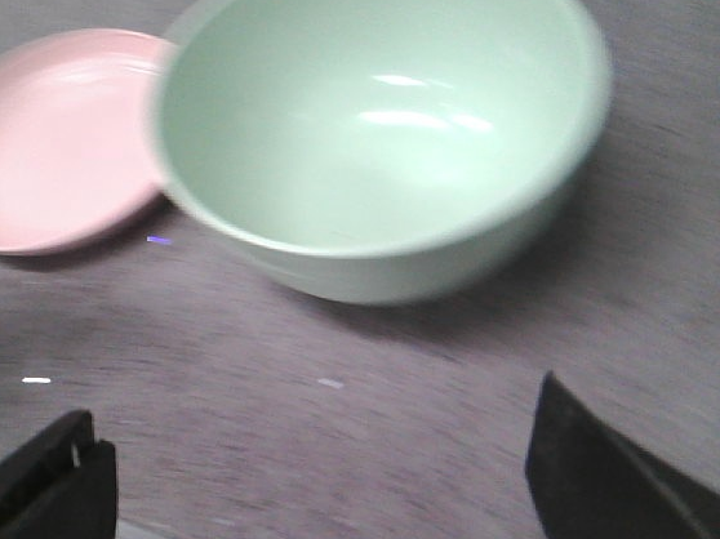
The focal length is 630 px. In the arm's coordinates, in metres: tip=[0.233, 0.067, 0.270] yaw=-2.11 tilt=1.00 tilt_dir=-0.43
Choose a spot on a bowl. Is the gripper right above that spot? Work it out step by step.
Bowl: at (376, 138)
Going straight down, the gripper lands: below the image
Offset right in the image ≈ 0.012 m
Offset up in the image ≈ 0.237 m
Image right, in the arm's axes = (cos(yaw), sin(yaw)) = (cos(-2.11), sin(-2.11)) = (-0.513, -0.858)
Image up, in the arm's axes = (-sin(yaw), cos(yaw)) = (0.858, -0.513)
Move = offset right × image right + offset up × image up = 0.012 × (-0.513, -0.858) + 0.237 × (0.858, -0.513) = (0.197, -0.132) m
Goal = tip + move = (0.233, 0.067) + (0.197, -0.132) = (0.430, -0.065) m
Distance to move = √(0.197² + (-0.132)²) = 0.237 m
Lined up (within 0.02 m)? 0.237 ≥ 0.02, so no
